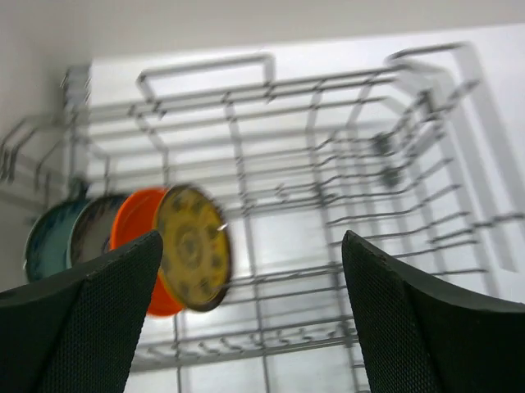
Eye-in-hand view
Prompt: How far left/right must the TCP travel to sit in line with the orange plate at [133, 224] (centimetres)? Tell me briefly.
Response: That's 13.7 centimetres to the left.

Prompt: Locate a yellow plate and estimate the distance from the camera (centimetres).
Response: [193, 246], 39.0 centimetres

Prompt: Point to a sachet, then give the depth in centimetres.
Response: I can't find the sachet in this picture.

